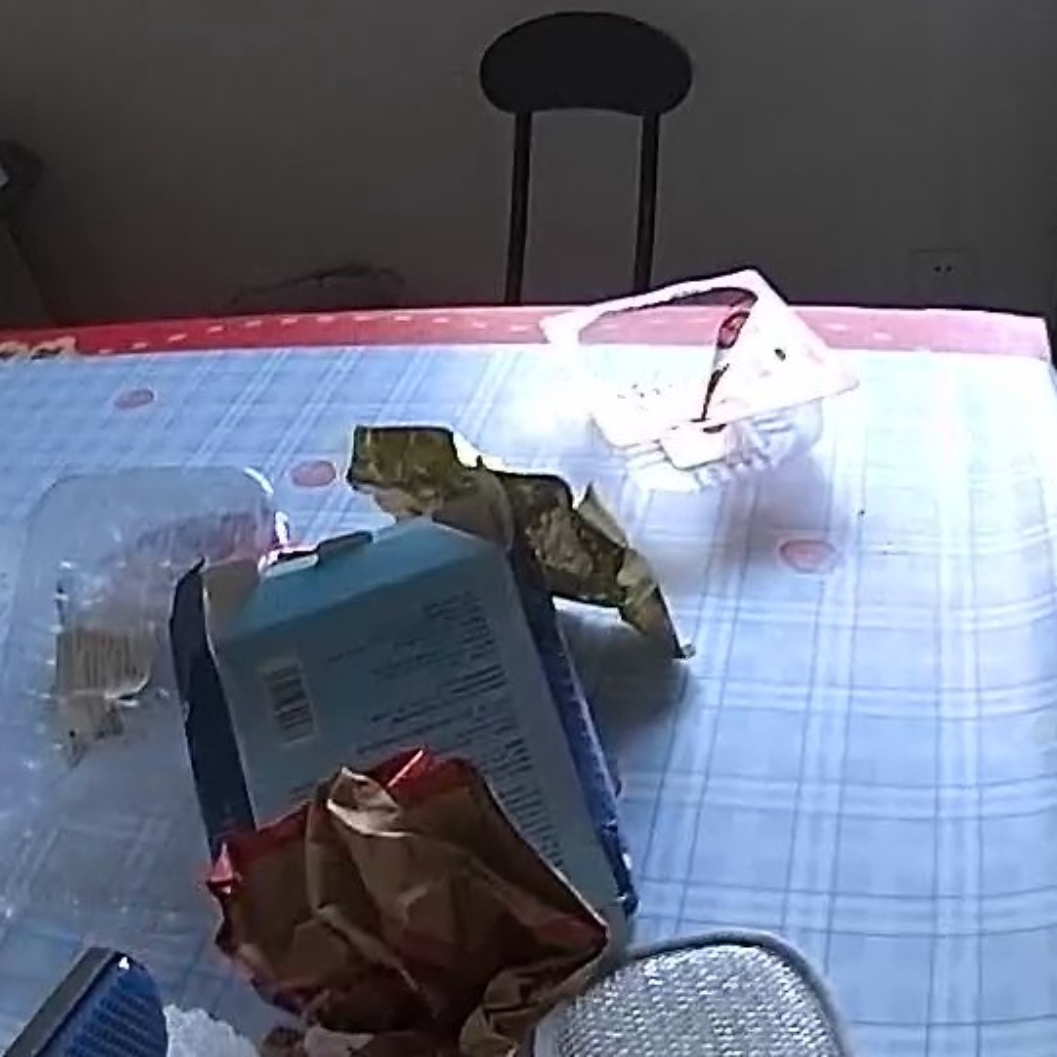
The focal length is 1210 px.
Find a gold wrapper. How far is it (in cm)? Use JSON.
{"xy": [436, 475], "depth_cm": 47.1}
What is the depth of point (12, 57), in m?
1.34
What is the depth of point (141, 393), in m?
0.73
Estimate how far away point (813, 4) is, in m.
1.33
